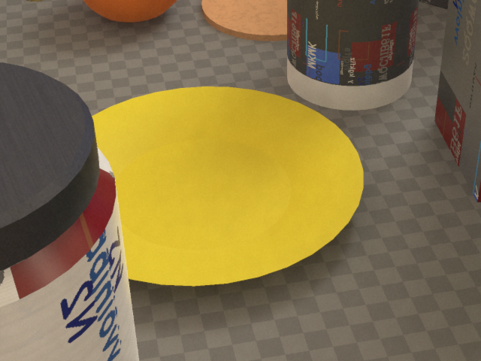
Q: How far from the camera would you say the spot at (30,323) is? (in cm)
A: 21.6 centimetres
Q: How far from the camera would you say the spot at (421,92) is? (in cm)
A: 51.7 centimetres
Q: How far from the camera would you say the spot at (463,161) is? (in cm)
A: 45.4 centimetres
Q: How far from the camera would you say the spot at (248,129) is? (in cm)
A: 48.0 centimetres
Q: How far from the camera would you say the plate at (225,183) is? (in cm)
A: 45.2 centimetres
